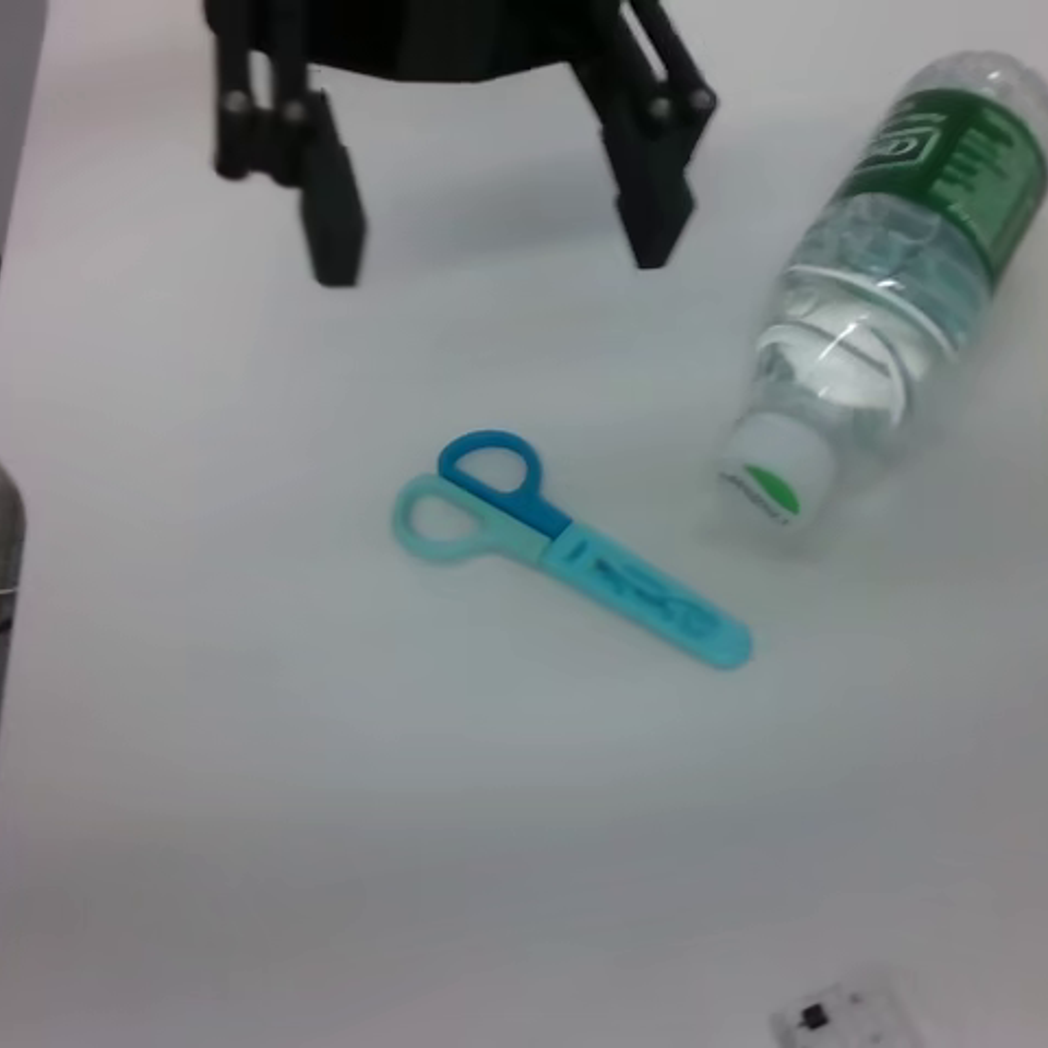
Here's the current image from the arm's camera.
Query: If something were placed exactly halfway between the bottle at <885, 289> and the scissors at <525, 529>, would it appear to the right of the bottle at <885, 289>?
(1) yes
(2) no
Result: (2) no
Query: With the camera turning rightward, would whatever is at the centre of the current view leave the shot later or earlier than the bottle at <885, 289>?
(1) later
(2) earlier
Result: (2) earlier
